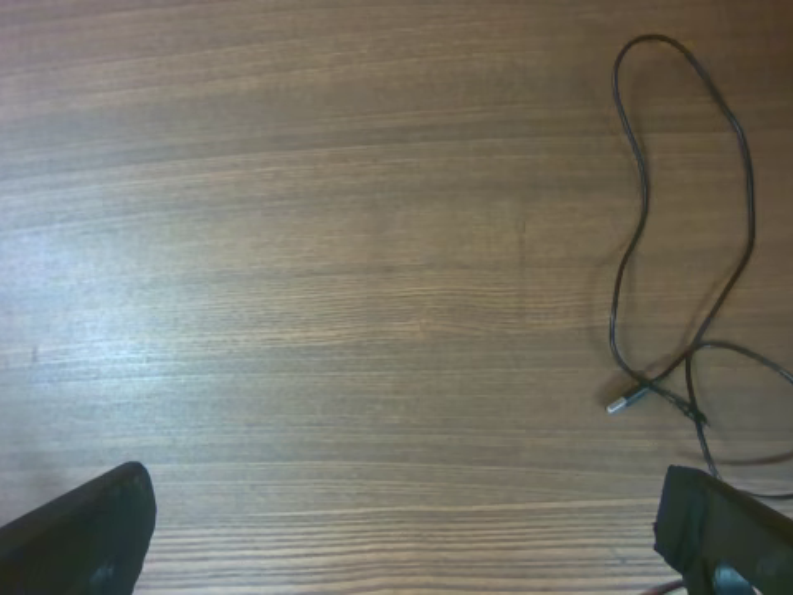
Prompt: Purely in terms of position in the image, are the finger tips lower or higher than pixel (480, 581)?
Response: Higher.

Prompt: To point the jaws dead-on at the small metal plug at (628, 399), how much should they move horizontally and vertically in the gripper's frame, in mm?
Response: Right by 149mm, down by 150mm.

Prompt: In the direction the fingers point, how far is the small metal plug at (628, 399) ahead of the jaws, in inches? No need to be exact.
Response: Approx. 9in.

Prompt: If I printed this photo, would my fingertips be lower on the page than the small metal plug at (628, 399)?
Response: Yes.

